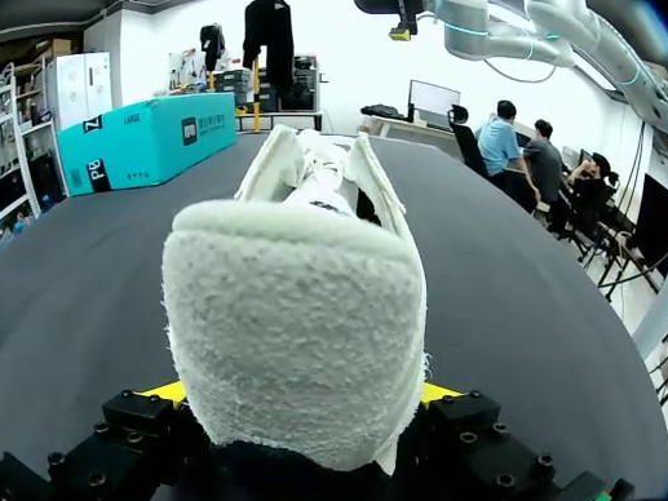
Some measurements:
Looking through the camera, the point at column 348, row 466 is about 6 cm away.
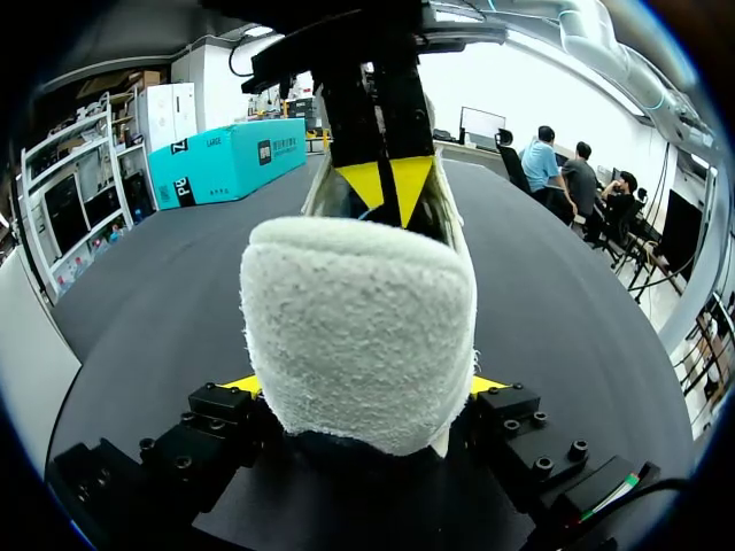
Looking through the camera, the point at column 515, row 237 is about 31 cm away.
